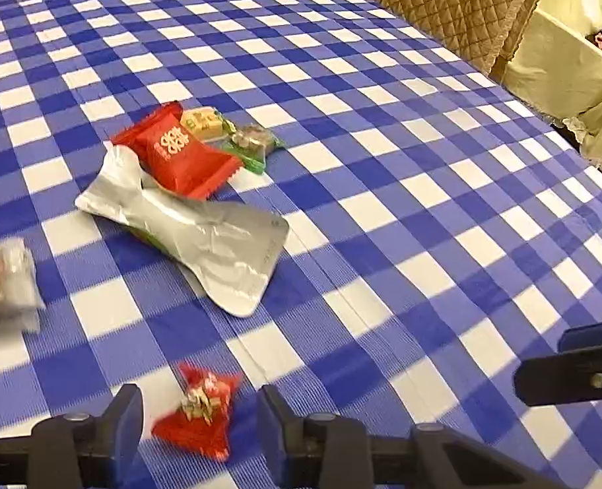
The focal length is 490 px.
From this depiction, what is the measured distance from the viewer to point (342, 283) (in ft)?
0.837

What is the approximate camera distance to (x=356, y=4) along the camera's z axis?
23.21 inches

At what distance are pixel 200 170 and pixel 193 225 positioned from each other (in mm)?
48

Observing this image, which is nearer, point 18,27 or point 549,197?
point 549,197

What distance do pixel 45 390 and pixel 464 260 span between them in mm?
241

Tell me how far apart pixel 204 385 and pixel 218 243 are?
7.8cm

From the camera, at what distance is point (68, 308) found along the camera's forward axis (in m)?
0.212

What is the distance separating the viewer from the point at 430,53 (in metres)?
0.516

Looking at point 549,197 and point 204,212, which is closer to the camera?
point 204,212

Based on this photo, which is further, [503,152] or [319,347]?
[503,152]

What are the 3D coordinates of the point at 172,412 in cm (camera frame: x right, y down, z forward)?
(-4.8, 6.5, 17.7)

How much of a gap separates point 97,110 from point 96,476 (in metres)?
0.299

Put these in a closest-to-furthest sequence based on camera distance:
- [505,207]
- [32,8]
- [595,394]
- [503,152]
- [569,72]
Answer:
[595,394] < [505,207] < [503,152] < [32,8] < [569,72]

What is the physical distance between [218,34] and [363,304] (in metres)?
0.321

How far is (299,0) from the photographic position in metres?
0.559

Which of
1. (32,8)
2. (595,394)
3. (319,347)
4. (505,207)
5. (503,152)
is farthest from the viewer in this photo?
(32,8)

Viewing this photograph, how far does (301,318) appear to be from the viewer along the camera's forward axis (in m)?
0.235

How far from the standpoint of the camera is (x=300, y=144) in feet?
1.095

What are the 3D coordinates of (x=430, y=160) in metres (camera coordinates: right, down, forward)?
(0.098, -0.063, 0.359)

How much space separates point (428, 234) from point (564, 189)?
179 mm

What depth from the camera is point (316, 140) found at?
0.342 m

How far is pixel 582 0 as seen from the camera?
6.391 ft

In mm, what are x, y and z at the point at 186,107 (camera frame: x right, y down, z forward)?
(-80, -100, 339)
